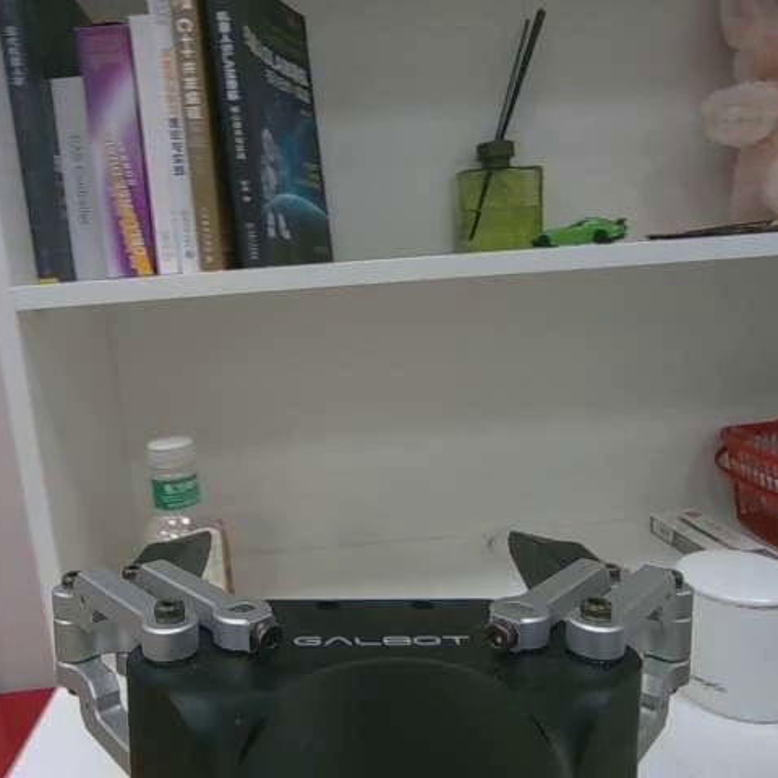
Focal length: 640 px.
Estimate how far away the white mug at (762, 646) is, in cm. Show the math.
Actual size ~ 11.5 cm
Endpoints: (758, 557), (767, 722)
Size in pixels = sqrt((767 - 758)**2 + (722 - 557)**2) = 165 px
Distance = focal length * actual size / size in pixels = 640 * 11.5 / 165 = 44.6 cm
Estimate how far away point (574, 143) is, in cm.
71.2
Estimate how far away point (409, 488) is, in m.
0.782
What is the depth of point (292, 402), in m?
0.754
